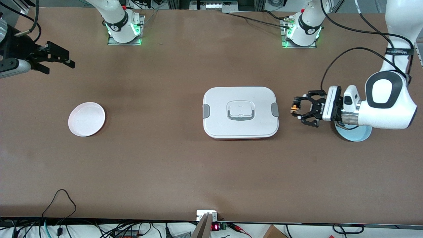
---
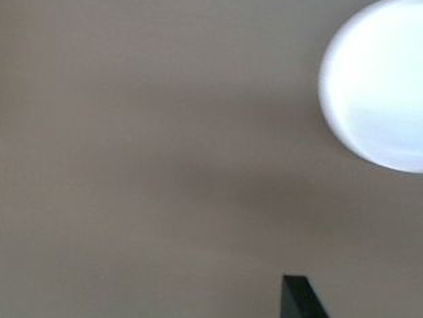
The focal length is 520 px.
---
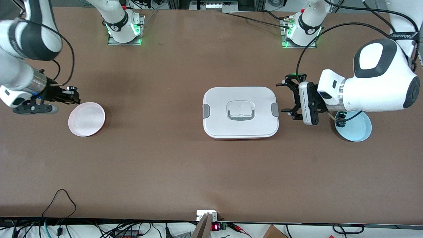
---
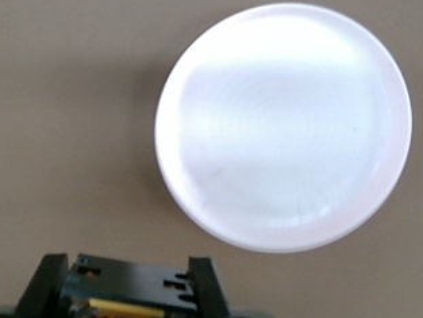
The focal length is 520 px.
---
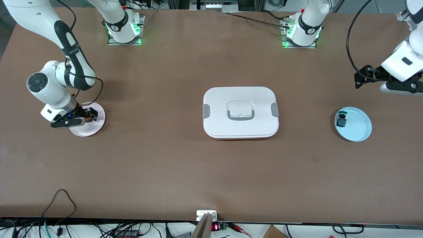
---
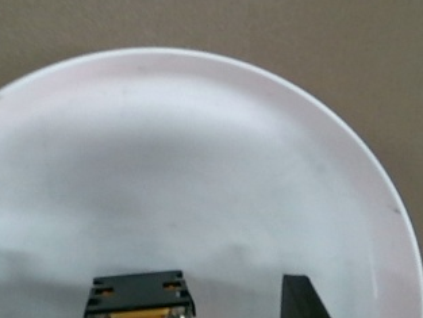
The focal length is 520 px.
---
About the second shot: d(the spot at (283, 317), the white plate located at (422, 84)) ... 18 inches
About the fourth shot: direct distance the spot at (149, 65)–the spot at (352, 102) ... 6 inches
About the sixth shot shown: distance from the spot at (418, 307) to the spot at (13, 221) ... 6 inches
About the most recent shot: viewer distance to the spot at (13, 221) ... 7 inches
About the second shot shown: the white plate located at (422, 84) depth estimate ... 22 inches
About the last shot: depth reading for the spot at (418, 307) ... 7 inches
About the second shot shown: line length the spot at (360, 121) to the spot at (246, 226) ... 7 inches
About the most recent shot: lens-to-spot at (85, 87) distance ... 7 inches
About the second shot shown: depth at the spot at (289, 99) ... 23 inches
